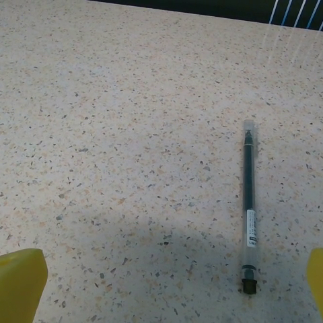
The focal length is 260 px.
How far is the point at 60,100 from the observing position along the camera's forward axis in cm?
25.8

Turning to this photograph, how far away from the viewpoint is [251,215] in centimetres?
17.9

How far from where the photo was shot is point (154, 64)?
0.984ft

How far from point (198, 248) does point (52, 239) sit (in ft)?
0.308

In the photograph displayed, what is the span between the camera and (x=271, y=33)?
13.85 inches

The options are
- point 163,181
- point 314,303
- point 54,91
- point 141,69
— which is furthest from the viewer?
point 141,69

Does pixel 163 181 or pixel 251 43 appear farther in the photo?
pixel 251 43

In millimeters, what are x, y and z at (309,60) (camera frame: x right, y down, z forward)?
(180, -122, 312)

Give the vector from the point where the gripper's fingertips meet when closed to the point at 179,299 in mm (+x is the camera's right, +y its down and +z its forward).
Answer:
(5, 44, 57)

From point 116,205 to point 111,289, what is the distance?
56mm

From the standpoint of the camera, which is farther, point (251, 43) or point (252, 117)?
point (251, 43)

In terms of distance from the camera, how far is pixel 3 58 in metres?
0.302

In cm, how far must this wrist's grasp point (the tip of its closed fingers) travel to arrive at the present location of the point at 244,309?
8.4

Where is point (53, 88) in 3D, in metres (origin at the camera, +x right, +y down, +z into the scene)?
(-0.109, -0.074, 0.269)

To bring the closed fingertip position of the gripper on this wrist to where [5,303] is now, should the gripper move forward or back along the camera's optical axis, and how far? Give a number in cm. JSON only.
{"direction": "back", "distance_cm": 1.7}

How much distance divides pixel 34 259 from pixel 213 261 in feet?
0.360

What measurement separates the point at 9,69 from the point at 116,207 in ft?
0.699

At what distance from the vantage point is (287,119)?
24.6 centimetres

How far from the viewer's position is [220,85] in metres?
0.278

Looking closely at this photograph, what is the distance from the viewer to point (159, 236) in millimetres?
173

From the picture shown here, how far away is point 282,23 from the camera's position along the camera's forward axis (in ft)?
1.274

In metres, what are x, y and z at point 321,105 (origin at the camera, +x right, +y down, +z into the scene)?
(0.163, -0.056, 0.259)

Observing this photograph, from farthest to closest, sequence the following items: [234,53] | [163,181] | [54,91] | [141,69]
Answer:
[234,53]
[141,69]
[54,91]
[163,181]

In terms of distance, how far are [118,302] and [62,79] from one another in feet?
0.735

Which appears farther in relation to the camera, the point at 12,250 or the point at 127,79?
the point at 127,79

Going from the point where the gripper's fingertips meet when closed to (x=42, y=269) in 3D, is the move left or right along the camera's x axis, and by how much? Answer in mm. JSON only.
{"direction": "left", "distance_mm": 47}
